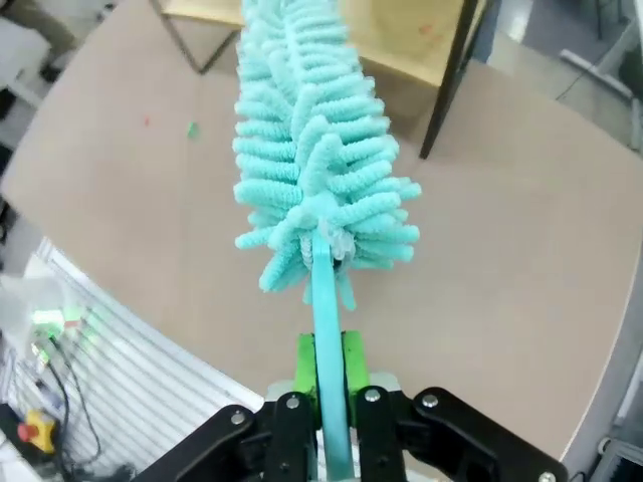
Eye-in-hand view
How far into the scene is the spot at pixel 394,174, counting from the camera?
~47.0 cm
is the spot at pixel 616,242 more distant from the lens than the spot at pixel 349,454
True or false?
true
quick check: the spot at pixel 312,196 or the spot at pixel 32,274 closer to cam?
the spot at pixel 312,196
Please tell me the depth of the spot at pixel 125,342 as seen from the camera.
~56.1 cm
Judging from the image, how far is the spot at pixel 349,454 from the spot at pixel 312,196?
~9.9 cm
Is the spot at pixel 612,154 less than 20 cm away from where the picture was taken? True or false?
false
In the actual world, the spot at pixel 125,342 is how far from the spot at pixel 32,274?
~27.3 cm
